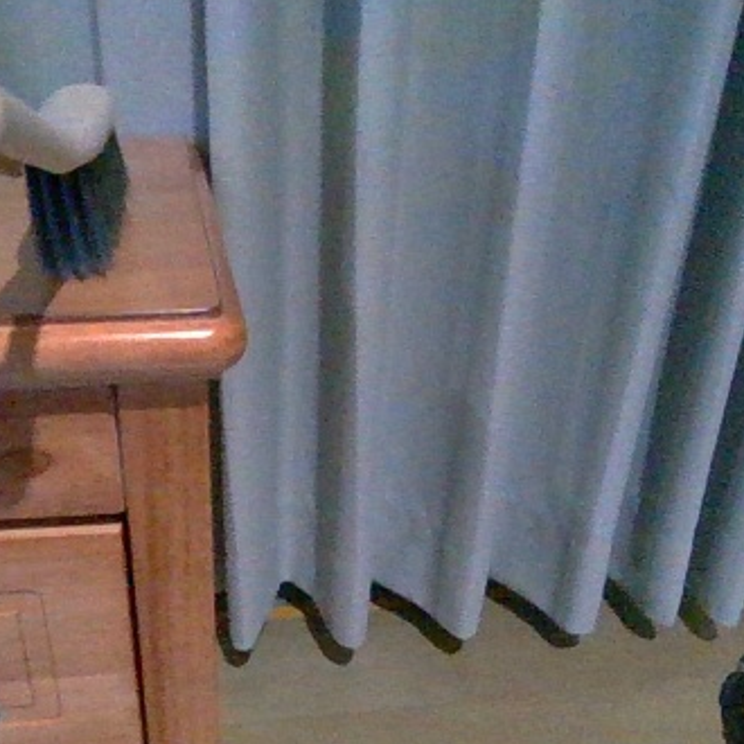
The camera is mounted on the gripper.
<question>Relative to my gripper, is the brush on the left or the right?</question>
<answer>Left.</answer>
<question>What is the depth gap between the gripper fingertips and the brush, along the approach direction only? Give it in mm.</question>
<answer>About 354 mm.</answer>
